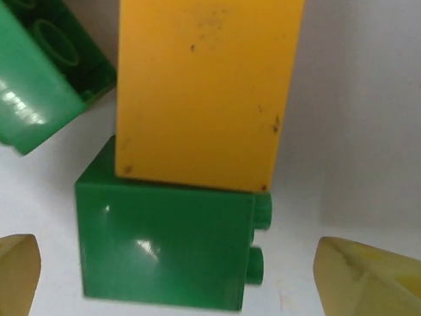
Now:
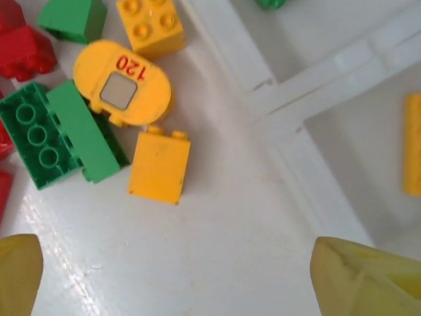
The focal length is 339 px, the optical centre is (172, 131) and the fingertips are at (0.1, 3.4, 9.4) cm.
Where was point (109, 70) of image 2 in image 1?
out of view
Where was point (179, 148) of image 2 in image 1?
[267, 14]
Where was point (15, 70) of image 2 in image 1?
out of view
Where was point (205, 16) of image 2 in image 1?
out of view
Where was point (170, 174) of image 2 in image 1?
[243, 105]
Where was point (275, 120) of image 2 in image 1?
out of view
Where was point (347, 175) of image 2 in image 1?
out of view
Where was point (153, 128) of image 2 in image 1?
out of view
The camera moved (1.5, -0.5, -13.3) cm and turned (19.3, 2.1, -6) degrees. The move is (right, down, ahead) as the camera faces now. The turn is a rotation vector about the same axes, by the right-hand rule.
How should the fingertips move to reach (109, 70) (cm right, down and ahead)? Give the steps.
In image 1: out of view, so can't triangulate
Depth by eye ~ 20.4 cm
Right of the camera = (x - centre x) * depth / focal length = (109 - 172) * 20.4 / 339 = -3.8 cm
Down from the camera = (y - centre y) * depth / focal length = (70 - 131) * 20.4 / 339 = -3.7 cm
From the fingertips = (right, down, depth) - fingertips = (-3.8, -3.7, 20.4) - (0.1, 3.4, 9.4) = (-3.9, -7.1, 11.0) cm
If I closed now, would that point be between the fingertips? no
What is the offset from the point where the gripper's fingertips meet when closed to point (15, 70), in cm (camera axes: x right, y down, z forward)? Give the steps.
In image 1: out of view, so can't triangulate
Depth by eye ~ 21.6 cm
Right of the camera = (x - centre x) * depth / focal length = (15 - 172) * 21.6 / 339 = -10.0 cm
Down from the camera = (y - centre y) * depth / focal length = (70 - 131) * 21.6 / 339 = -3.9 cm
From the fingertips = (right, down, depth) - fingertips = (-10.0, -3.9, 21.6) - (0.1, 3.4, 9.4) = (-10.1, -7.3, 12.2) cm
If I closed now, would that point be between the fingertips? no
